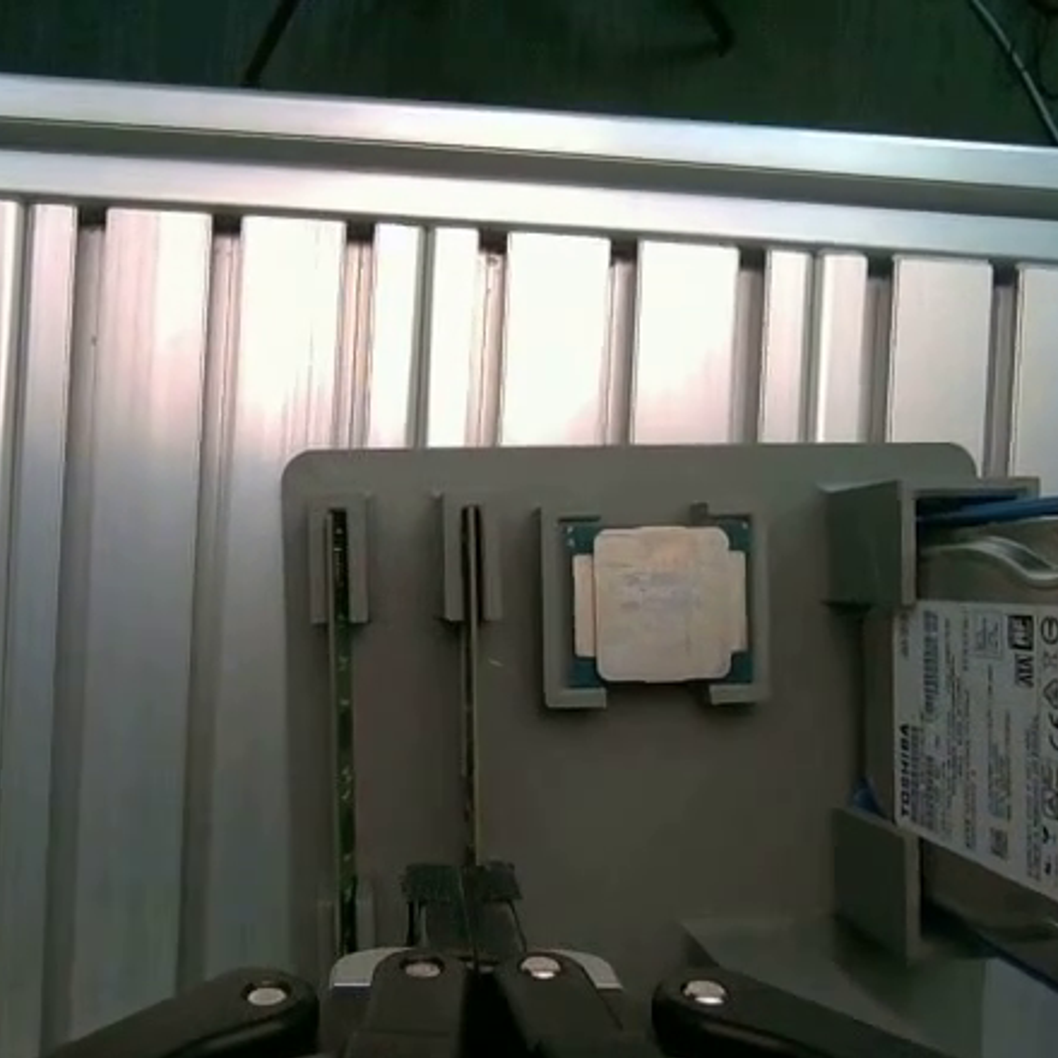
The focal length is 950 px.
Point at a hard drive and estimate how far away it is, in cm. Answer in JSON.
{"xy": [1023, 691], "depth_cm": 20.6}
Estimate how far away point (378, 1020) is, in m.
0.093
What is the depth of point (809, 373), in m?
0.289
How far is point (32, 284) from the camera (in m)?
0.280
